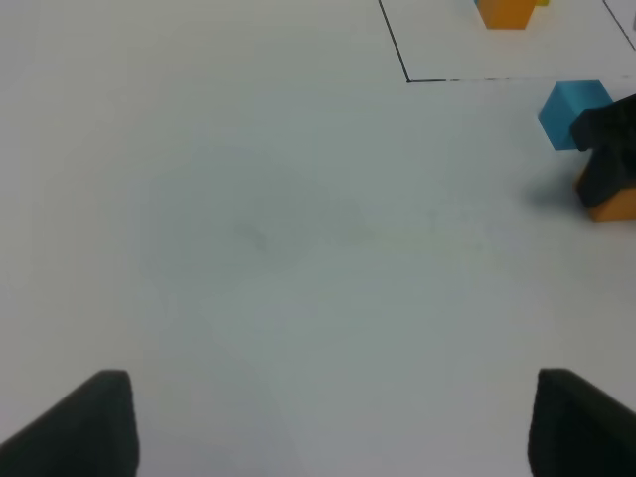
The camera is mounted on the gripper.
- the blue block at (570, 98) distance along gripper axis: 376 mm
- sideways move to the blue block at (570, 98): right 191 mm
